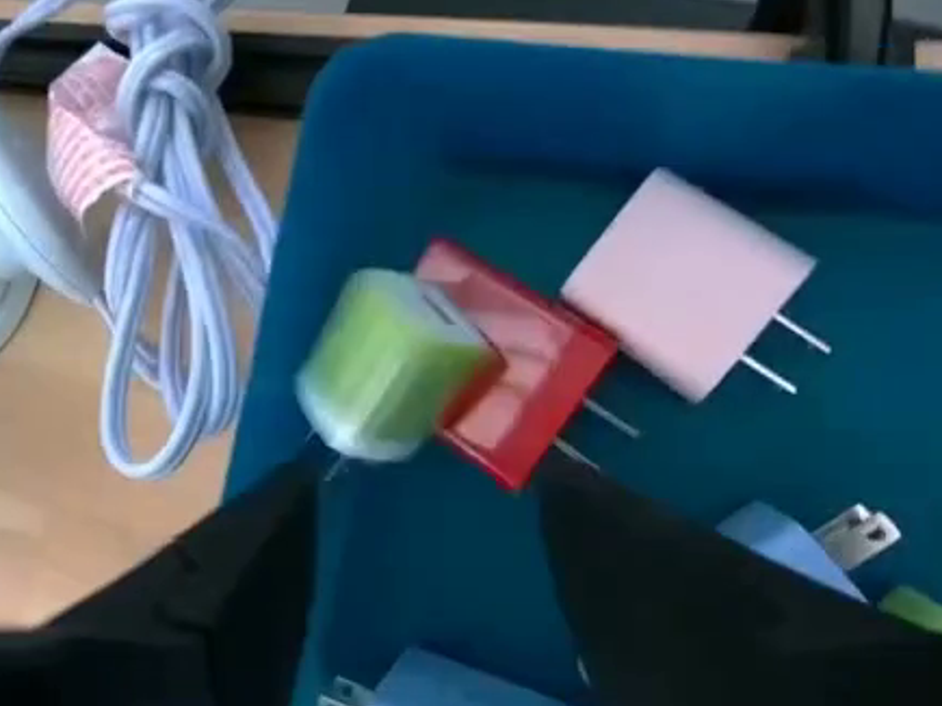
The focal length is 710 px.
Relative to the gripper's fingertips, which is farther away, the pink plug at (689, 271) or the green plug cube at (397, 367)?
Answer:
the pink plug
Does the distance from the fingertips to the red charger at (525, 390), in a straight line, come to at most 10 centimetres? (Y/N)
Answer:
Y
